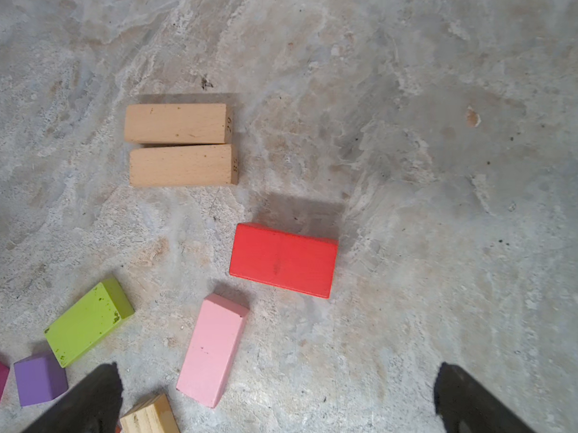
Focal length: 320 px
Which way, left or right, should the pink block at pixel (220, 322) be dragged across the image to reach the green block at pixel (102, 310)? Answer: left
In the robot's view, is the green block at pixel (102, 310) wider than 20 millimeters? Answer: Yes.
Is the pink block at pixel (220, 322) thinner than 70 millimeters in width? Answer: Yes.
